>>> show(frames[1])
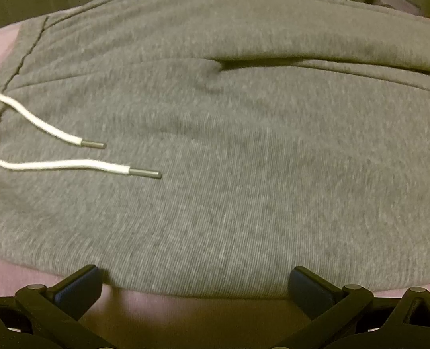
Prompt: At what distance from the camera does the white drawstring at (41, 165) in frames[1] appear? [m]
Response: It's 0.205 m away.

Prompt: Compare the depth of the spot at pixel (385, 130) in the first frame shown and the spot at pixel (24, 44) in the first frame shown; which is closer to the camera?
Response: That's the spot at pixel (385, 130) in the first frame shown.

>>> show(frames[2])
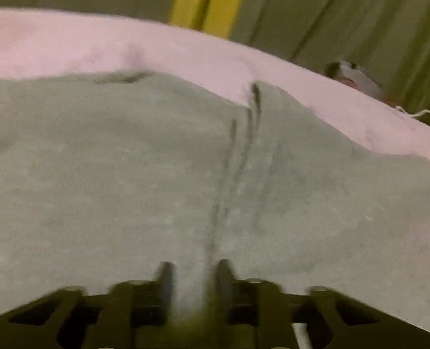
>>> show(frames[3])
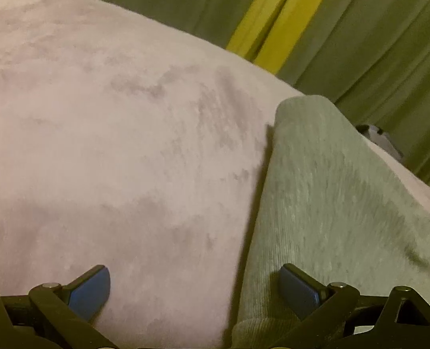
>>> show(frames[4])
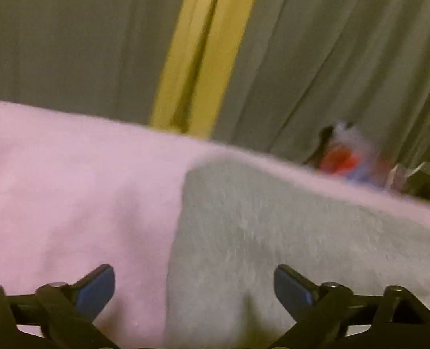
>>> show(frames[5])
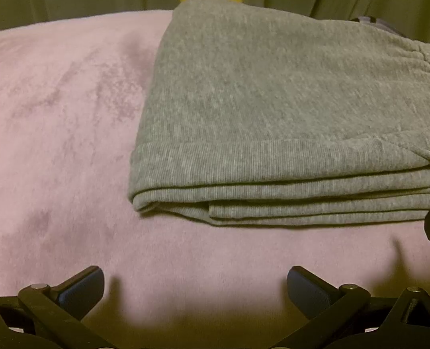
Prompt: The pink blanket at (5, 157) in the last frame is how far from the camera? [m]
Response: 0.224 m or so.

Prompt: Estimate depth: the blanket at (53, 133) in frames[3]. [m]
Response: It's roughly 0.204 m from the lens.

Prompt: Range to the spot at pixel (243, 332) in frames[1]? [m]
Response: 0.143 m.

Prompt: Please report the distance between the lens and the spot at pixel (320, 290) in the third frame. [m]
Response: Roughly 0.105 m.

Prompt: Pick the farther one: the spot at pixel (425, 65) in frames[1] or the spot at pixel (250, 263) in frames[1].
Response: The spot at pixel (425, 65) in frames[1], it's more distant.

